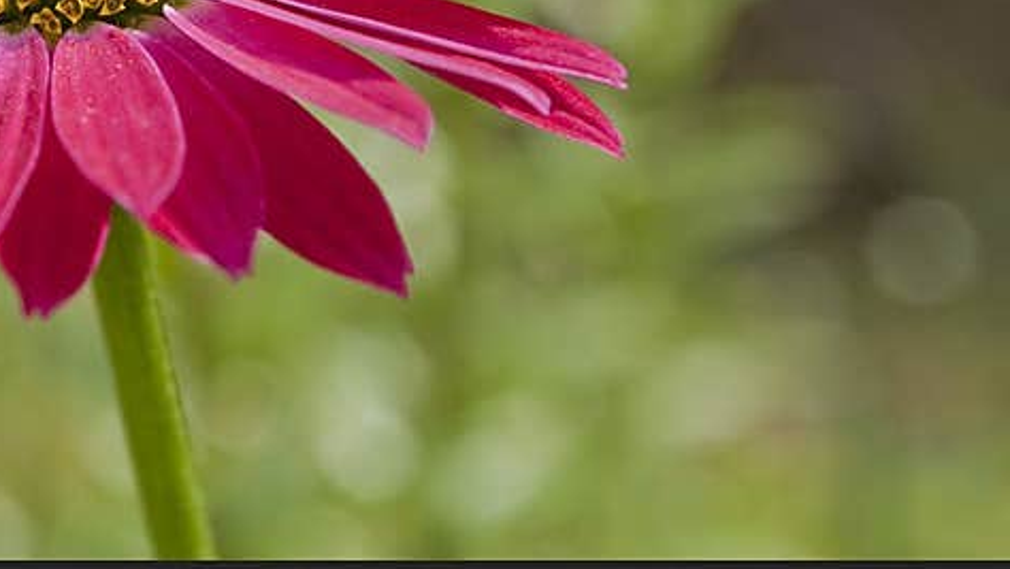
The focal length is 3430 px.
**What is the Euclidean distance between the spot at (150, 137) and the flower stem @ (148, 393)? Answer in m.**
0.015 m

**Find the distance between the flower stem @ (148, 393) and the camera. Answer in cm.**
17.1 cm

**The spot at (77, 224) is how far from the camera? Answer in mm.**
166 mm

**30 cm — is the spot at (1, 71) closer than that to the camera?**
Yes

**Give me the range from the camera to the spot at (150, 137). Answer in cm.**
16.5 cm

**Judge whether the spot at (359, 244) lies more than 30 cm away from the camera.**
No

